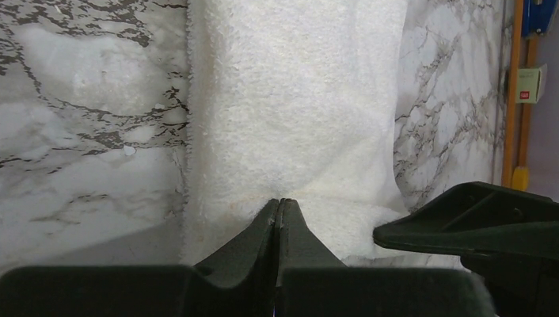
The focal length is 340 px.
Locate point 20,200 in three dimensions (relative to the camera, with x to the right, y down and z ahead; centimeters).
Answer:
(-6.7, 1.1, 9.1)

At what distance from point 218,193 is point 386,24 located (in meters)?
0.143

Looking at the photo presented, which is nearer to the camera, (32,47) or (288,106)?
(32,47)

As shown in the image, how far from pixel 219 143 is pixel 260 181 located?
0.026 meters

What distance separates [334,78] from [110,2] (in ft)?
0.325

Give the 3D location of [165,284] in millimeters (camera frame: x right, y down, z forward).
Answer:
(-11, 12, 33)

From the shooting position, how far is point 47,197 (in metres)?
0.096

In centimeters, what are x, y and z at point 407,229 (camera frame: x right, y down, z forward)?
(7.3, 4.0, 19.1)

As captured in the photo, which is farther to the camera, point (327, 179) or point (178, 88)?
point (327, 179)

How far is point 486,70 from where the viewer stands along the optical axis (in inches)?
18.06

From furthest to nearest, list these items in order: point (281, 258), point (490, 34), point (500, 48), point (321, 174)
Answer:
1. point (500, 48)
2. point (490, 34)
3. point (321, 174)
4. point (281, 258)

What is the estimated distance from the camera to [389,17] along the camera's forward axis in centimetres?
20.0

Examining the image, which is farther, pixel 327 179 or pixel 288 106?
pixel 327 179

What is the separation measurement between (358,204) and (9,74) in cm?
15.8

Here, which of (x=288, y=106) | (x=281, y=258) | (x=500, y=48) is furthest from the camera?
(x=500, y=48)

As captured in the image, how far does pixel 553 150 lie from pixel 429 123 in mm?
507

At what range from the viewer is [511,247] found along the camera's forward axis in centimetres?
16.1

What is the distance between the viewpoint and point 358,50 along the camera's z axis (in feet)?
0.596

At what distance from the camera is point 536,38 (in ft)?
2.016

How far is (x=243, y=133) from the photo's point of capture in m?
0.135

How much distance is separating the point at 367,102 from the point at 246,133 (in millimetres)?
85

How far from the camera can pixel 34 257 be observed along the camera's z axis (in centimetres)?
9.4

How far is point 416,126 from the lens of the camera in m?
0.288
